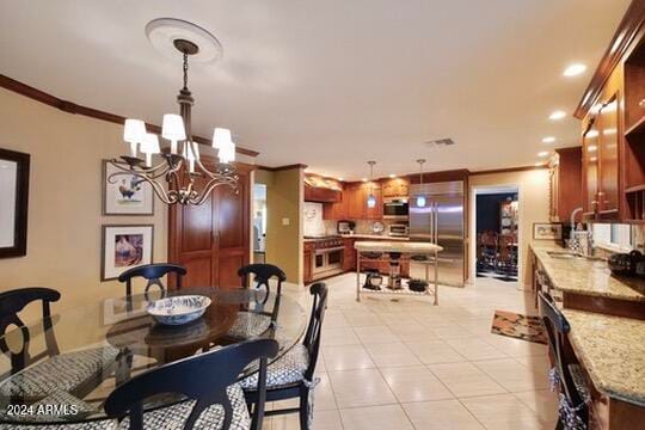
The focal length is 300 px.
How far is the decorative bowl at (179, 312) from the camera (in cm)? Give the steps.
Edge pixels: (147, 311), (210, 305)
Actual size ~ 40.1 cm
Size in pixels = sqrt((210 - 147)**2 + (311 - 305)**2) = 63 px
Depth = focal length * actual size / size in pixels = 300 * 40.1 / 63 = 191.0 cm
